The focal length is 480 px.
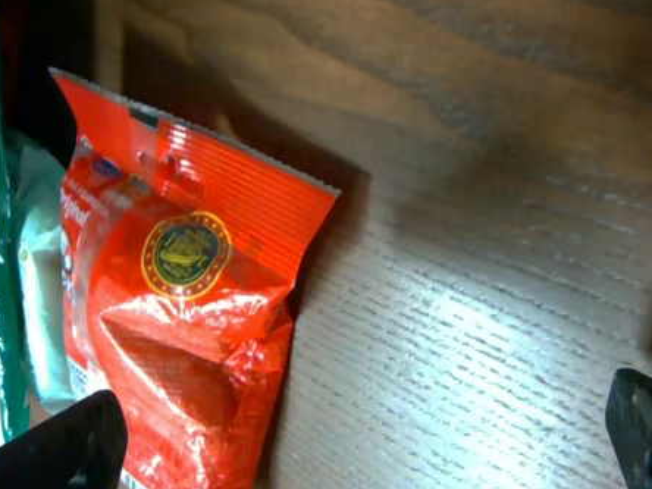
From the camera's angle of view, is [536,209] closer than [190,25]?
Yes

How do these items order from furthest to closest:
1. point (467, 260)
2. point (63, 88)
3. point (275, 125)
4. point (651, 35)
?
point (63, 88) → point (275, 125) → point (467, 260) → point (651, 35)

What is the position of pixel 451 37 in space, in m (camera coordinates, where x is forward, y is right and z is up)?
(0.111, 0.030, 0.049)

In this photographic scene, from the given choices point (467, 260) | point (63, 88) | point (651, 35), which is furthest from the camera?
point (63, 88)

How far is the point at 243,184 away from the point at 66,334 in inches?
4.06

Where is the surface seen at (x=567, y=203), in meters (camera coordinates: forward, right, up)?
(0.103, 0.054, 0.009)

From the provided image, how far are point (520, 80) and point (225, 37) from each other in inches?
3.67

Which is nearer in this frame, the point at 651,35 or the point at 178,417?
the point at 651,35

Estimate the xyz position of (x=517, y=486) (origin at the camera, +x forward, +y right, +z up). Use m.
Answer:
(0.124, 0.052, -0.065)

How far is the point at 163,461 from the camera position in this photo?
0.170m

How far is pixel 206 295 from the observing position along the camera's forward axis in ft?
0.455

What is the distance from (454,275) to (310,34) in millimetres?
77

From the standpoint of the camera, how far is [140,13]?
173mm

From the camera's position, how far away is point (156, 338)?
0.154 metres

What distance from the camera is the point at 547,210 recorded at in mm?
106

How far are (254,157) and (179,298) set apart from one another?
47 millimetres

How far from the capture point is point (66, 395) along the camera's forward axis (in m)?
0.224

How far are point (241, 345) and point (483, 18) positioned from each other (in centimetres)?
11.4

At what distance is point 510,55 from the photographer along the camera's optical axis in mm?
104

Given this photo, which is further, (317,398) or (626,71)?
(317,398)

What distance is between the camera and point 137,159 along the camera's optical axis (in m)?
0.159

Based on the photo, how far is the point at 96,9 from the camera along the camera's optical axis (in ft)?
0.612
